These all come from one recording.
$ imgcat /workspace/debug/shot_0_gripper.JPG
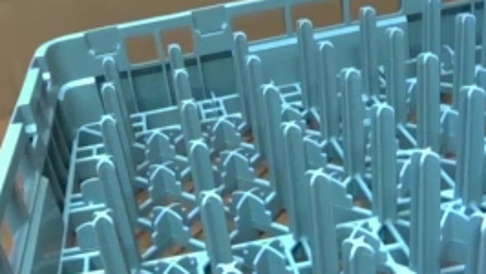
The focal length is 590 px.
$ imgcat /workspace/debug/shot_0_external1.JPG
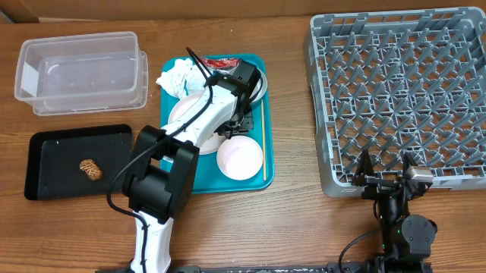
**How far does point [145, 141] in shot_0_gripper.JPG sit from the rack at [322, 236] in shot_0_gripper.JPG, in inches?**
Estimated: 9.5 inches.

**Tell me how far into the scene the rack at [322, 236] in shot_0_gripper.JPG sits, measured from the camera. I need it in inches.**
Approximately 12.0 inches.

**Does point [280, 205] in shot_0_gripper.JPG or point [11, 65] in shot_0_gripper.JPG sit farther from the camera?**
The more distant is point [11, 65] in shot_0_gripper.JPG.

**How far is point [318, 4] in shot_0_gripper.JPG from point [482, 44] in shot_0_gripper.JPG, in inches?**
About 5.4 inches.

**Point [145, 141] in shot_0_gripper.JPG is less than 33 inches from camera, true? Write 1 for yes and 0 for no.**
1

